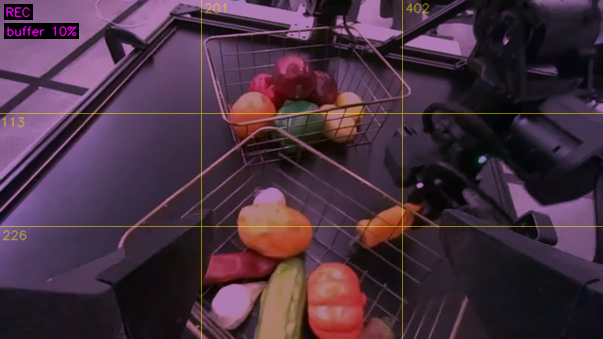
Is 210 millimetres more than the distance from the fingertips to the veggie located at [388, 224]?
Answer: no
